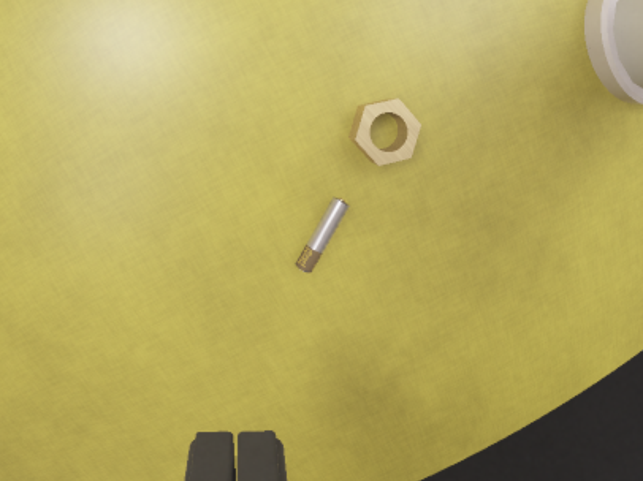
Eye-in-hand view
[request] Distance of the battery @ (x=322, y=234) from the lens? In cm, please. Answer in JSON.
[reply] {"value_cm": 25.9}
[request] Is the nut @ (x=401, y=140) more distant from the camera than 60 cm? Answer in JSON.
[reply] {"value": false}
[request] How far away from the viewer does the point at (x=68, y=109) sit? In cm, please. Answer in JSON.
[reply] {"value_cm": 22.7}
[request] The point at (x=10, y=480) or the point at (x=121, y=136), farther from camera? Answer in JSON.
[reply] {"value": "point at (x=10, y=480)"}
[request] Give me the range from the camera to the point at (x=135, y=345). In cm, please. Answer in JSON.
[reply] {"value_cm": 27.2}
